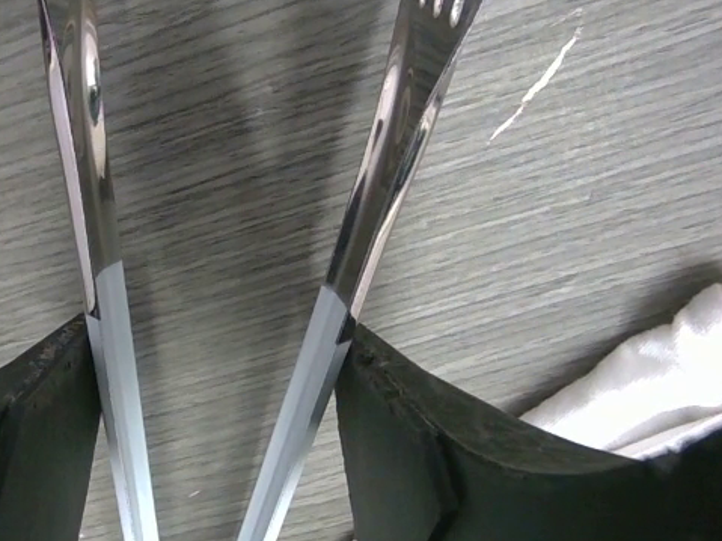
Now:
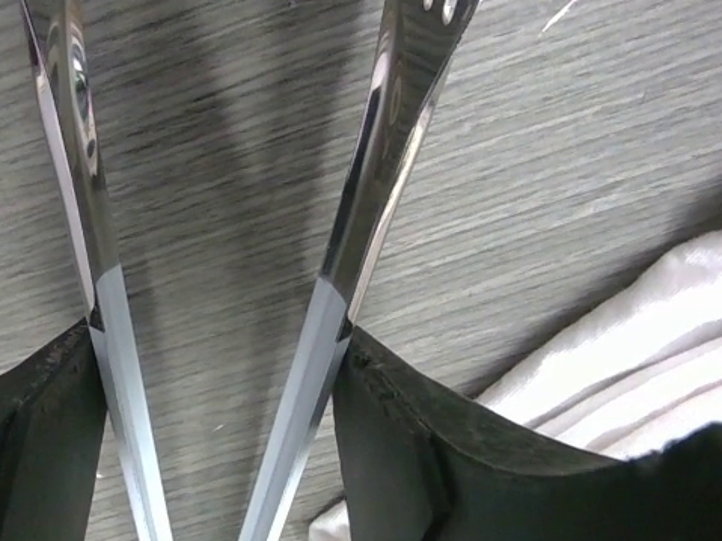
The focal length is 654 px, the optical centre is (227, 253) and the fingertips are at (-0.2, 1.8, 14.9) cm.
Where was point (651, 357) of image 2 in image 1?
[613, 443]
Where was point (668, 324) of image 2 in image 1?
[624, 413]
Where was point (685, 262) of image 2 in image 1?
[638, 354]
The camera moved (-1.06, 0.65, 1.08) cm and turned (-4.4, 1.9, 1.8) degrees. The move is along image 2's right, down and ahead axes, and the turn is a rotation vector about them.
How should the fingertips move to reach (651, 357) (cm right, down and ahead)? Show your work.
In image 1: (613, 443)
Lens distortion: small
With the camera's turn undone = (613, 443) rotated by (4.4, -1.9, -1.8) degrees = (582, 375)
Shift in x = 582 - 651 = -69 px
Pixels from centre = 582 - 227 = 355 px
Depth = (focal length · move right - pixels from centre · move ahead) / shift = (654 · (-1.06) - 355 · 1.08) / (-69) = (-693.24 - 383.4) / (-69) = -1076.64 / (-69) = 15.6 cm
Right of the camera = (x - centre x) · depth / focal length = (651 - 227) · 15.6 / 654 = 10.1 cm
Down from the camera = (y - centre y) · depth / focal length = (357 - 253) · 15.6 / 654 = 2.5 cm
Offset = (right, down, depth) - fingertips = (10.1, 2.5, 15.6) - (-0.2, 1.8, 14.9) = (10.3, 0.7, 0.7) cm
Is that point where the fingertips would close? no
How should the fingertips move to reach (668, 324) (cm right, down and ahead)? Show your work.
In image 1: (624, 413)
Lens distortion: small
With the camera's turn undone = (624, 413) rotated by (4.4, -1.9, -1.8) degrees = (593, 346)
Shift in x = 593 - 668 = -75 px
Pixels from centre = 593 - 227 = 366 px
Depth = (focal length · move right - pixels from centre · move ahead) / shift = (654 · (-1.06) - 366 · 1.08) / (-75) = (-693.24 - 395.28) / (-75) = -1088.52 / (-75) = 14.5 cm
Right of the camera = (x - centre x) · depth / focal length = (668 - 227) · 14.5 / 654 = 9.8 cm
Down from the camera = (y - centre y) · depth / focal length = (324 - 253) · 14.5 / 654 = 1.6 cm
Offset = (right, down, depth) - fingertips = (9.8, 1.6, 14.5) - (-0.2, 1.8, 14.9) = (10.0, -0.2, -0.4) cm
Is that point where the fingertips would close? no
